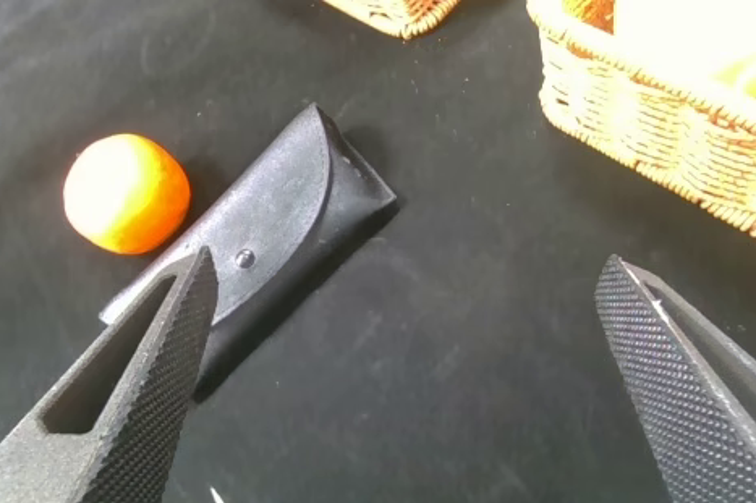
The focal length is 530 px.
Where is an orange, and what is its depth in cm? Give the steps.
Location: (128, 188)
Opposite edges: (82, 152), (167, 236)
Apparent size = √((167 - 82)² + (236 - 152)²) = 120 px
Actual size ≈ 7.5 cm
Distance = focal length × actual size / apparent size = 530 × 7.5 / 120 = 33.1 cm
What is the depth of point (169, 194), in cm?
32.2
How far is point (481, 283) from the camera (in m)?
0.253
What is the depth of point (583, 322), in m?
0.229
